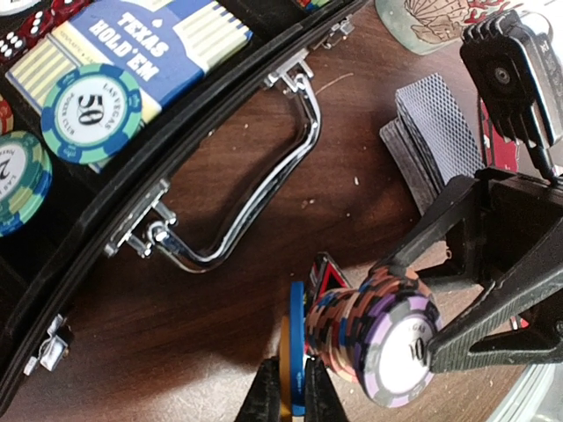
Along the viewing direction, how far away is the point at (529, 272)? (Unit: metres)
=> 0.078 metres.
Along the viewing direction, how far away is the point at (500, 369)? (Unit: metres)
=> 0.247 metres.
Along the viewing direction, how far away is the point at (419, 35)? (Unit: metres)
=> 0.199 metres.
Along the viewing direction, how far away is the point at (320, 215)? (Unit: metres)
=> 0.157 metres.
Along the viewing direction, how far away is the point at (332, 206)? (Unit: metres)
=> 0.161 metres.
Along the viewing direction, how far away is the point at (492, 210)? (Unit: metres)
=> 0.134 metres.
